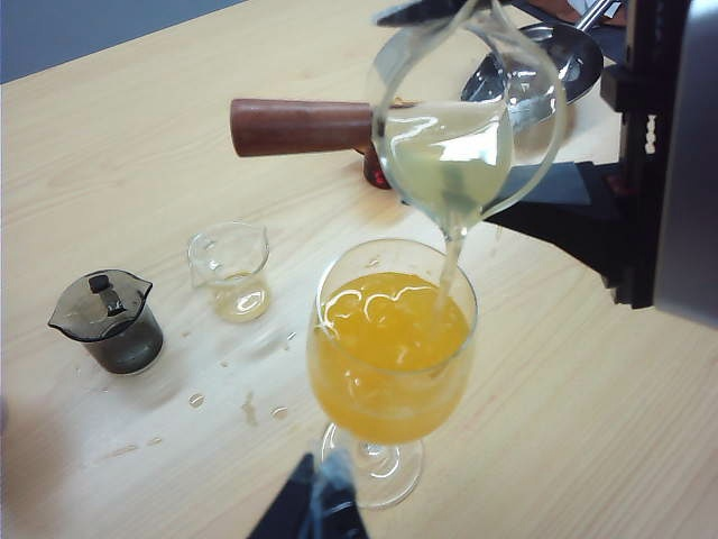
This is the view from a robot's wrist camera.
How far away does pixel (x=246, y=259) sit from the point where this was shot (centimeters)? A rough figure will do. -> The camera is 46 centimeters from pixel (x=246, y=259).
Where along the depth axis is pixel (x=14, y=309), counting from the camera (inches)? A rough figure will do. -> I'd estimate 16 inches.
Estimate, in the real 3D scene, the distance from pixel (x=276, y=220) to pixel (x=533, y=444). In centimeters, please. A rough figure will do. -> 30 centimeters or so.
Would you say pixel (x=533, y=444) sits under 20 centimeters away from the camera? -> no
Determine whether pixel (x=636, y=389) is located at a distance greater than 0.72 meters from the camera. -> no
